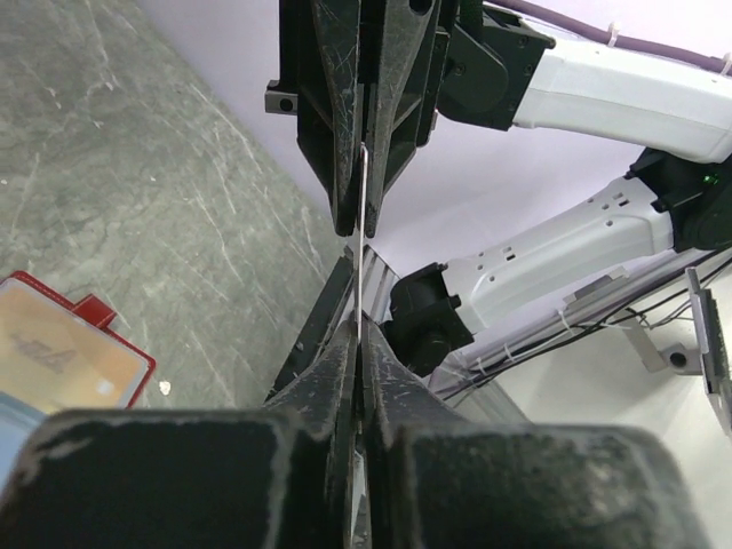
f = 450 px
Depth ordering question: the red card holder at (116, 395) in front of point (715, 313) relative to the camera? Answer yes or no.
yes

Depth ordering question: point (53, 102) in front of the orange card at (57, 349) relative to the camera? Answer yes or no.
no

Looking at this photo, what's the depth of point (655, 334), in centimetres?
73.8cm from the camera.

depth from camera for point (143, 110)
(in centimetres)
48.1cm from the camera.

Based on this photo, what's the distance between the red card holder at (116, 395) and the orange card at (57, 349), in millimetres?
Around 43mm, point to point.

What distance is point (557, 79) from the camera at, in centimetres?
Maybe 27.3cm.

